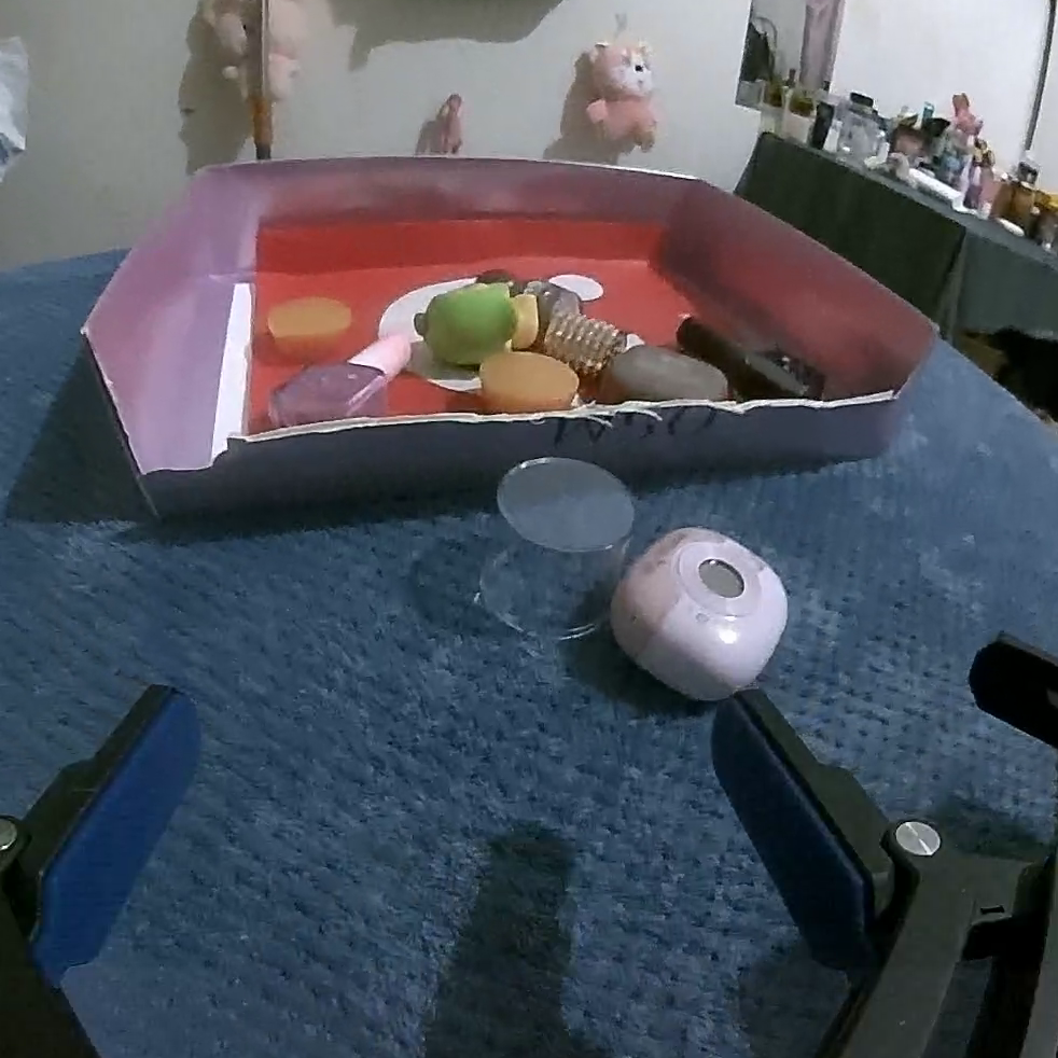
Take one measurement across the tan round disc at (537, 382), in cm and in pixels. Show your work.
Actual size ≈ 3.7 cm
Endpoints: (481, 382), (578, 382)
Apparent size = 578 - 481 = 97 px
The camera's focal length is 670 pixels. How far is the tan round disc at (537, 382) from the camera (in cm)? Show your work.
Depth = focal length × actual size / apparent size = 670 × 3.7 / 97 = 25.6 cm
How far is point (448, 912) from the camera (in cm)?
11.9
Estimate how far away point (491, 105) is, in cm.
120.6
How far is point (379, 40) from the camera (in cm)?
107.2
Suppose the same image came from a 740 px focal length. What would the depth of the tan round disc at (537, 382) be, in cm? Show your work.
Depth = focal length × actual size / apparent size = 740 × 3.7 / 97 = 28.2 cm
